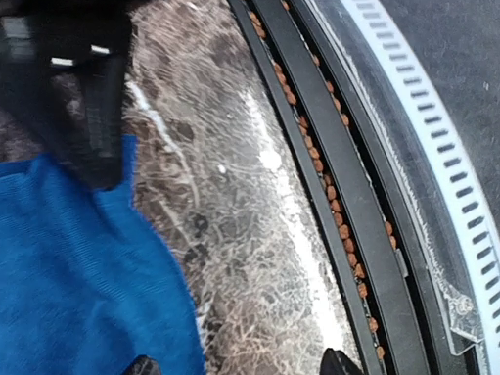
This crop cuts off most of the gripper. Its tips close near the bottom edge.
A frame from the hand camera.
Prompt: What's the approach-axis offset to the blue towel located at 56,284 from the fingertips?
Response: ~5.8 cm

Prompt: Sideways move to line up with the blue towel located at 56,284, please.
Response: left by 9.5 cm

